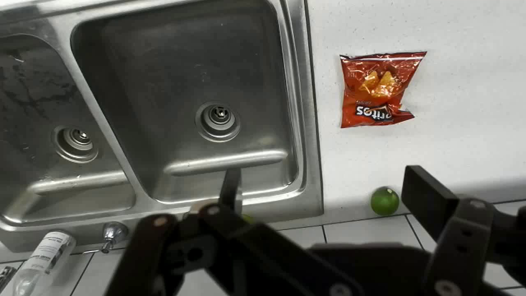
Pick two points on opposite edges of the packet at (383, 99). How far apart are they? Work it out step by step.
Physical size: about 12.5 cm
Edge pixels: (382, 53), (385, 125)
Apparent size = sqrt((385 - 382)^2 + (125 - 53)^2) = 72 px
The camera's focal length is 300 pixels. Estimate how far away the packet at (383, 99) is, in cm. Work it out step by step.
Distance = focal length * physical size / apparent size = 300 * 12.5 / 72 = 52.1 cm
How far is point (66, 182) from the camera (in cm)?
81.5
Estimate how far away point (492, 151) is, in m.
0.63
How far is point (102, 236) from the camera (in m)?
0.77
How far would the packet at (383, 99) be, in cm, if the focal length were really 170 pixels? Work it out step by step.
Distance = focal length * physical size / apparent size = 170 * 12.5 / 72 = 29.5 cm
